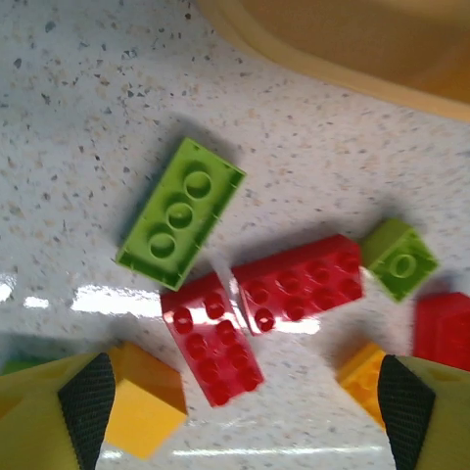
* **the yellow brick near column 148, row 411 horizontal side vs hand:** Left
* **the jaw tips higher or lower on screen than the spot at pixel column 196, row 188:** Lower
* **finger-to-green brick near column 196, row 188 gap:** 9.7cm
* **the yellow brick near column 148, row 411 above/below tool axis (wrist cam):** 7.9cm down
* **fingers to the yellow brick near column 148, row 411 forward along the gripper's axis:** 5.0cm
